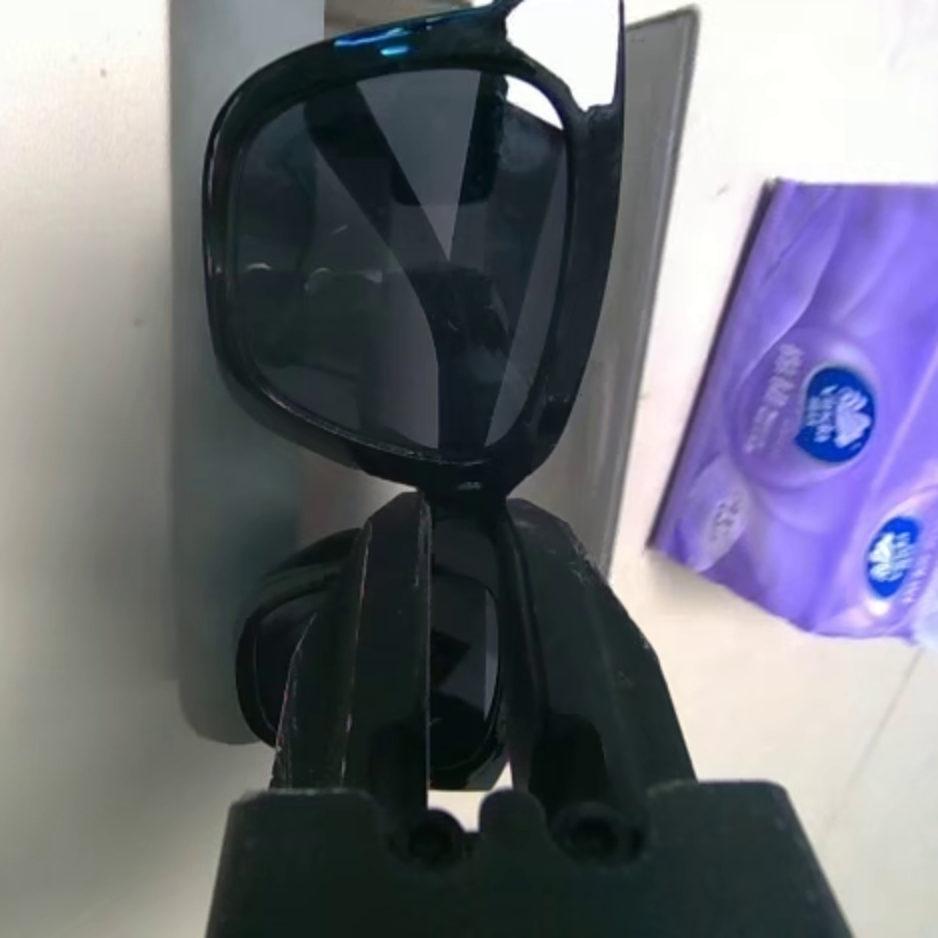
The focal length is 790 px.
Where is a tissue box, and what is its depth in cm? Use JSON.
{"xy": [839, 447], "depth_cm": 20.4}
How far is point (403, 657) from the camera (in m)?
0.085
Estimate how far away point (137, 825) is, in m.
0.196
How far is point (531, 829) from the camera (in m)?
0.060
